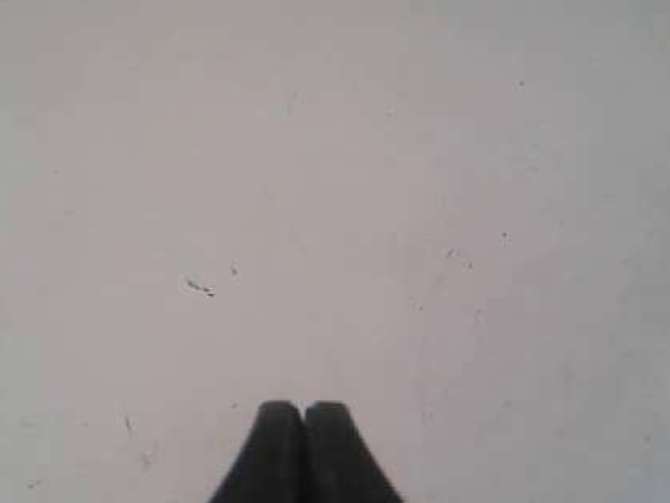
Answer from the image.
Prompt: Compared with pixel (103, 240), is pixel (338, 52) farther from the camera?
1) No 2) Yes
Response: 2

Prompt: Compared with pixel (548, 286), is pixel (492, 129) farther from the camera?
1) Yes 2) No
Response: 1

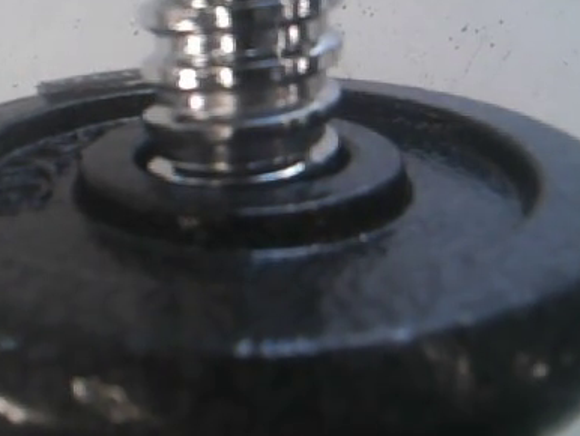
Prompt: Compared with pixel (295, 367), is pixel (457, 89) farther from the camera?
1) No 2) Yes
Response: 2

